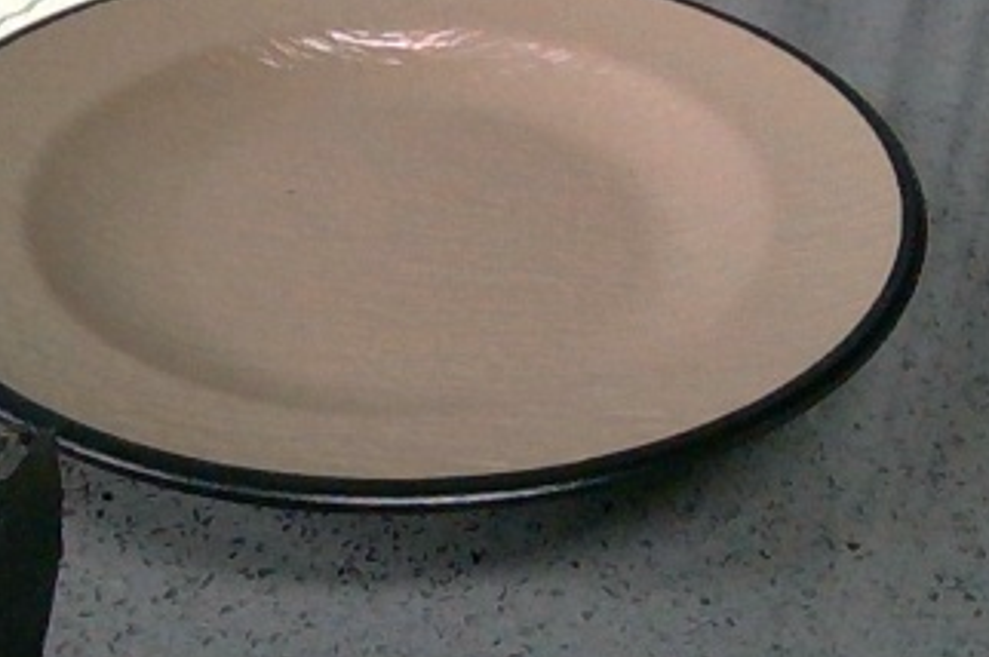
Compute the distance between the fingertips and the empty beige plate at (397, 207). Roughly is fine. Tell me briefly.
Answer: 22 cm, roughly.
